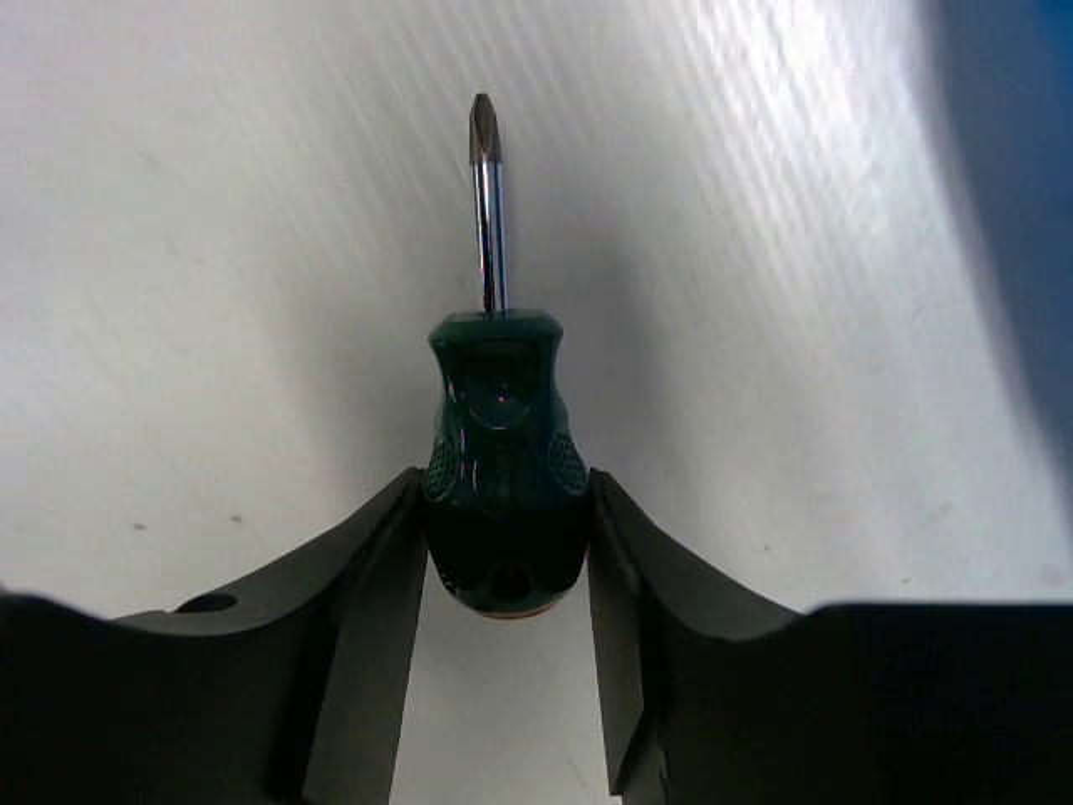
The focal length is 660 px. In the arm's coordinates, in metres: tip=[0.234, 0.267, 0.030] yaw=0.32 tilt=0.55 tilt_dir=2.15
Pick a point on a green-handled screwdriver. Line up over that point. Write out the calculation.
Green-handled screwdriver: pixel (500, 413)
Spot straight below the gripper: (509, 485)
Offset right in the picture ≈ 0.004 m
Offset up in the picture ≈ 0.027 m
Picture right, in the arm's axes = (cos(yaw), sin(yaw)) = (cos(0.32), sin(0.32)) = (0.949, 0.315)
Picture up, in the arm's axes = (-sin(yaw), cos(yaw)) = (-0.315, 0.949)
Move = offset right × picture right + offset up × picture up = 0.004 × (0.949, 0.315) + 0.027 × (-0.315, 0.949) = (-0.005, 0.027) m
New position = tip + move = (0.234, 0.267) + (-0.005, 0.027) = (0.229, 0.294) m
Distance to move = √((-0.005)² + 0.027²) = 0.027 m
Lined up already (within 0.02 m)? 0.027 ≥ 0.02, so no
